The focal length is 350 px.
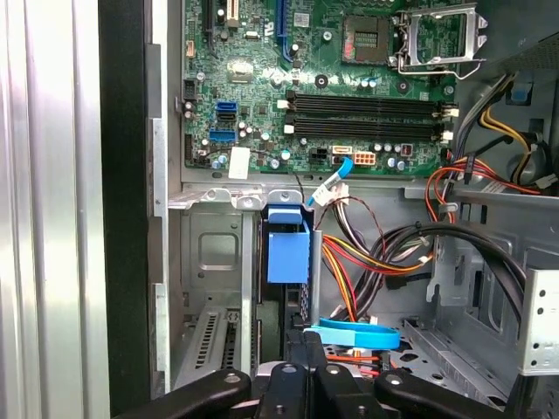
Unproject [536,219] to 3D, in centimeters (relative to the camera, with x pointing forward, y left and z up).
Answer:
(22.3, -16.8, -0.4)

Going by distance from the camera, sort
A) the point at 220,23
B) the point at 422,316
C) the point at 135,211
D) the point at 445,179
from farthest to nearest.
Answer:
the point at 422,316
the point at 445,179
the point at 220,23
the point at 135,211

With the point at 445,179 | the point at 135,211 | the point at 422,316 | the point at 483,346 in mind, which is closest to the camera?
the point at 135,211

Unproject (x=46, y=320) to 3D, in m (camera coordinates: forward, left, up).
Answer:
(0.331, 0.226, -0.103)

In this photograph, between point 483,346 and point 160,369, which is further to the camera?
point 483,346

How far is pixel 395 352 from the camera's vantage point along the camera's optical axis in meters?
0.298

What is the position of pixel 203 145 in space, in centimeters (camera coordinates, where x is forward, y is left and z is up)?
(30.1, 6.6, 6.0)

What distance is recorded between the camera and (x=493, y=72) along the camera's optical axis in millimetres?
304

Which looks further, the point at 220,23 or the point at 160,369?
the point at 220,23

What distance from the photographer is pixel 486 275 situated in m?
0.335

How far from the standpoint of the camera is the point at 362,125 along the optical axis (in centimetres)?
31.0

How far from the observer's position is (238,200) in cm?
17.1

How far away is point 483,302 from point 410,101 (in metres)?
0.209

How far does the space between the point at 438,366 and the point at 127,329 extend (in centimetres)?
23.7

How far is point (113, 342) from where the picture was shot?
0.159 m

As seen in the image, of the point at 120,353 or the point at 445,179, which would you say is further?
the point at 445,179

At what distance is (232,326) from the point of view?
11.65 inches

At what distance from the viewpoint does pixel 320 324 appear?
195 mm

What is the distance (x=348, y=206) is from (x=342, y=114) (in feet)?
0.280

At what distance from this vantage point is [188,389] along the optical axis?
98 mm

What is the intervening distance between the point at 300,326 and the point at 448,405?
102 millimetres

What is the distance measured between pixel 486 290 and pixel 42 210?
0.431m
